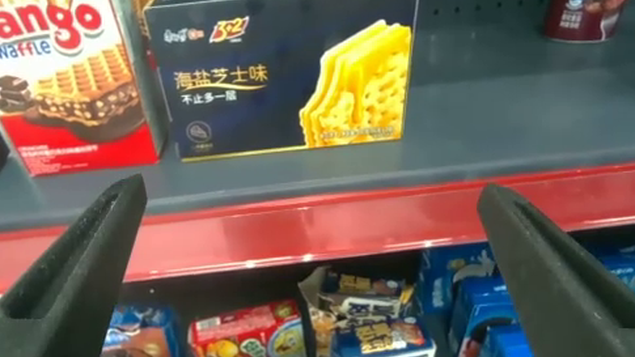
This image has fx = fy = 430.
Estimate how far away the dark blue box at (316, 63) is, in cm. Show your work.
True size ≈ 15.9 cm
Endpoints: (158, 79), (411, 54)
Apparent size = √((411 − 158)² + (79 − 54)²) = 254 px
Depth = focal length × true size / apparent size = 430 × 15.9 / 254 = 26.9 cm
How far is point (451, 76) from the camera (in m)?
0.374
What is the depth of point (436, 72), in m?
0.384
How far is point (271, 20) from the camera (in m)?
0.250
